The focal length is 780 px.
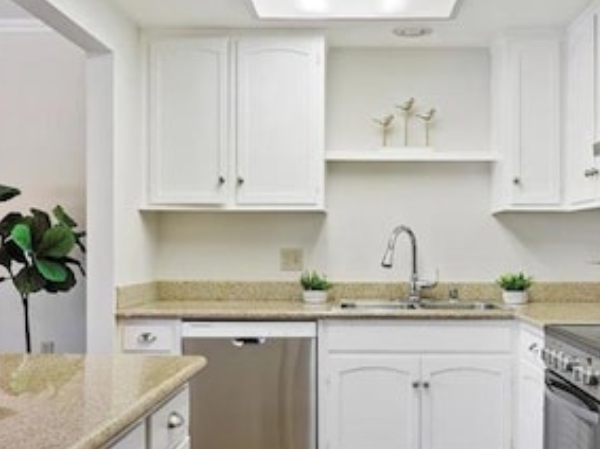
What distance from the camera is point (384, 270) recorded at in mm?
4242

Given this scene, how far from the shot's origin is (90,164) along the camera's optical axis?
3718mm

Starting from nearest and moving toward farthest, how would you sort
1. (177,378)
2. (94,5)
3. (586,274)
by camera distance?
(177,378), (94,5), (586,274)

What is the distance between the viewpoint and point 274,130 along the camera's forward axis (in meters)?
3.97

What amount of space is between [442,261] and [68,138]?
2074 mm

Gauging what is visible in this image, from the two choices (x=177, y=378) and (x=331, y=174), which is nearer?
(x=177, y=378)

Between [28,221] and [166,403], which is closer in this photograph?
[166,403]

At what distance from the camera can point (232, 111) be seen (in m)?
3.99

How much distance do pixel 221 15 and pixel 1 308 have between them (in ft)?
6.34

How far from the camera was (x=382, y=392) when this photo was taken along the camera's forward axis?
3598 mm

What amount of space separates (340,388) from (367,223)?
1.01 metres

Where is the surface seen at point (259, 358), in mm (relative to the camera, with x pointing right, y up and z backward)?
(-173, -618, -3632)

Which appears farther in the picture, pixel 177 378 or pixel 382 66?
pixel 382 66

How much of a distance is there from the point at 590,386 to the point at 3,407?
1.53 meters

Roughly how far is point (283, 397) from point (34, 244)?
4.21ft

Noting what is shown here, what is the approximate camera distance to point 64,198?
4367 mm

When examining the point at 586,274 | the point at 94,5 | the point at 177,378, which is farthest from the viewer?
the point at 586,274

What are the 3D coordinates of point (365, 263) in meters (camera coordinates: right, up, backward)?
(0.37, -0.21, -4.25)

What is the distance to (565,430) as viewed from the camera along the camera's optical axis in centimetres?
244

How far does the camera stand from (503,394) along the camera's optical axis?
352cm

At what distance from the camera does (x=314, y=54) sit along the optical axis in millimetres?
3949

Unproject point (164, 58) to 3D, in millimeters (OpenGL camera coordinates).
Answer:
(-651, 823, -4050)

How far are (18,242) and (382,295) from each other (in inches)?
69.9
